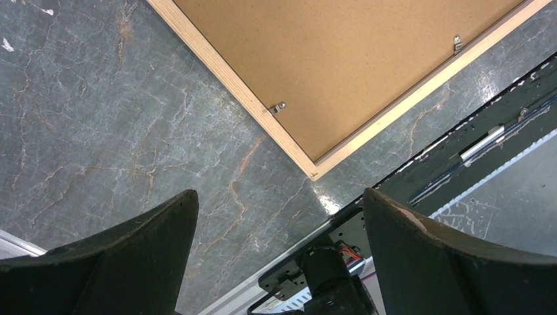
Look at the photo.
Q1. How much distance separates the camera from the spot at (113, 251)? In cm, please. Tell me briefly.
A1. I'd say 7.5 cm.

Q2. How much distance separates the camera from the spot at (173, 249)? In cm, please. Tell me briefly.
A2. I'd say 11.3 cm.

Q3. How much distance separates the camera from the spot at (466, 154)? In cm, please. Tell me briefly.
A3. I'd say 40.6 cm.

